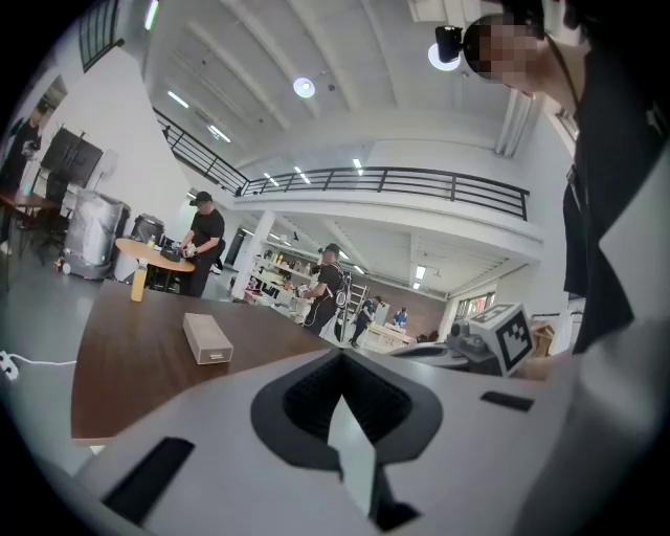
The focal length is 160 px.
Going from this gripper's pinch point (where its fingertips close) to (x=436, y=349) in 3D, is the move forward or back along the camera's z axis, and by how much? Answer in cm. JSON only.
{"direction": "forward", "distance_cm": 7.0}

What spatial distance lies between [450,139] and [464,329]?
419.0 cm

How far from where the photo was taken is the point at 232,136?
15.718 feet

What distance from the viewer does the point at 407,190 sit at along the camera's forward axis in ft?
7.975

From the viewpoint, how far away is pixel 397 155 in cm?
278.4

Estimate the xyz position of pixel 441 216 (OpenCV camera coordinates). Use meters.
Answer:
(1.446, -0.744, 1.928)

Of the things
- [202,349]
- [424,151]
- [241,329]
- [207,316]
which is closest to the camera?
[202,349]

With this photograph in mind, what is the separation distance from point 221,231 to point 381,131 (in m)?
4.162

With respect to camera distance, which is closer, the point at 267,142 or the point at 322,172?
the point at 322,172

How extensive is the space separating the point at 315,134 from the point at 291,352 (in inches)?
224.99

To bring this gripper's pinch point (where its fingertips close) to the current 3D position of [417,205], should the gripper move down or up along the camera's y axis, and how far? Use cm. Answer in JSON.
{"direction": "up", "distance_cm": 96.3}

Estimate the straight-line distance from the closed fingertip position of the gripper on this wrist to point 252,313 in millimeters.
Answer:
1085

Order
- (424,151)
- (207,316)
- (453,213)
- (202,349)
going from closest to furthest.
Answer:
(202,349) → (207,316) → (453,213) → (424,151)

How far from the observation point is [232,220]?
5.302 m

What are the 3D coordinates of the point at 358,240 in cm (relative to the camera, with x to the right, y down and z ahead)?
(56.9, -79.8, 428.9)

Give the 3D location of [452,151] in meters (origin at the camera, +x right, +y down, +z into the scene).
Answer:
(2.295, -2.363, 2.307)

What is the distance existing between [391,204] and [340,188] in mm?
1311

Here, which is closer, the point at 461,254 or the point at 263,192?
the point at 461,254

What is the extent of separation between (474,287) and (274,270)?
4934mm

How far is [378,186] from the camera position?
2670 mm

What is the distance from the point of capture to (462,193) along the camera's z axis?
6.665ft

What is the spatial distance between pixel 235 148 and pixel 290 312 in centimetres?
796.7

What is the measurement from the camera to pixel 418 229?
208.6 centimetres

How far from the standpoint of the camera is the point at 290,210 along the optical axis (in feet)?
10.319

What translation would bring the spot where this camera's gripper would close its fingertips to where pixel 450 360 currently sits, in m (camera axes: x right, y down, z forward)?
(0.119, 0.050, 0.032)

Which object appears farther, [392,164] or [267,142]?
[267,142]

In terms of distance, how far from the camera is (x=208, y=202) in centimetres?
153.1
